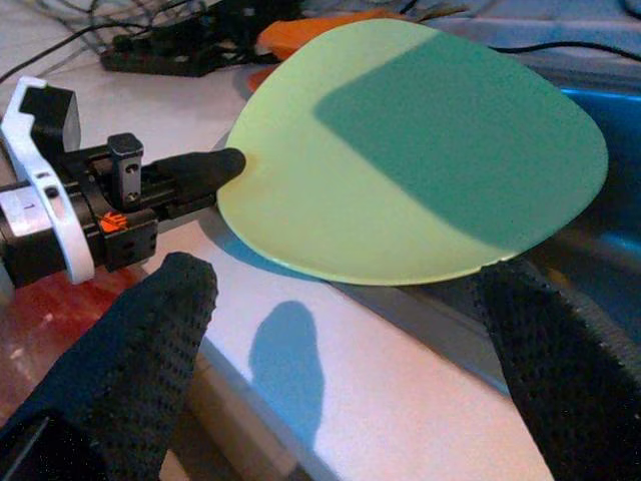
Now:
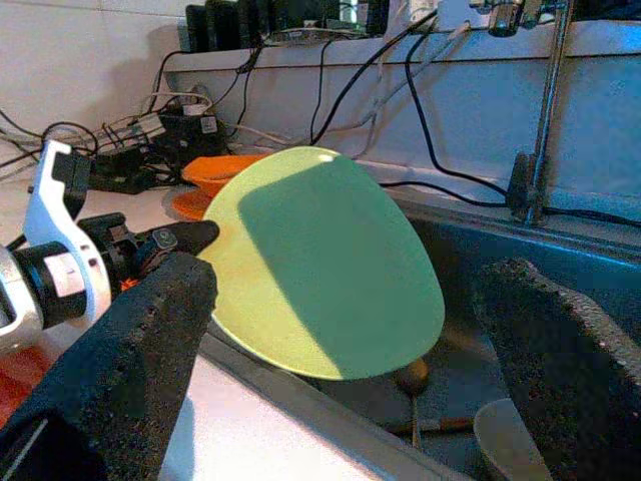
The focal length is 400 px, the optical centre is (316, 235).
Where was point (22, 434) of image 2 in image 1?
on the gripper
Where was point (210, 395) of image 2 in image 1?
[350, 342]
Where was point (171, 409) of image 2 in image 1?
on the gripper
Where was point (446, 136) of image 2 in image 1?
out of view
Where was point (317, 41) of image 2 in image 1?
out of view
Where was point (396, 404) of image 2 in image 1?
hidden
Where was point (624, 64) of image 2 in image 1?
out of view
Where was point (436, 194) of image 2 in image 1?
[597, 59]
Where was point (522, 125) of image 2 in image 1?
out of view
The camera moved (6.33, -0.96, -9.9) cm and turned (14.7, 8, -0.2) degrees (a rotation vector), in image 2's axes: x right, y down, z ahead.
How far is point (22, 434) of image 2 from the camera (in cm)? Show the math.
Same point in image 1: it moves with the camera, so can't triangulate
Estimated depth ≈ 5.0 cm
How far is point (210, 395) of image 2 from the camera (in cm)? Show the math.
Same point in image 1: (350, 342)
Lens distortion: small
Without the rotation = (350, 342) rotated by (-14.7, -8, 0.2) degrees = (294, 463)
Parallax in x = 294 - 210 = 84 px
Pixels from centre = 294 - 316 = -22 px
Depth = (focal length × move right - pixels from centre × move ahead) / parallax = (400 × 6.33 - (-22) × (-9.9)) / 84 = (2532 - 217.8) / 84 = 2314.2 / 84 = 27.5 cm
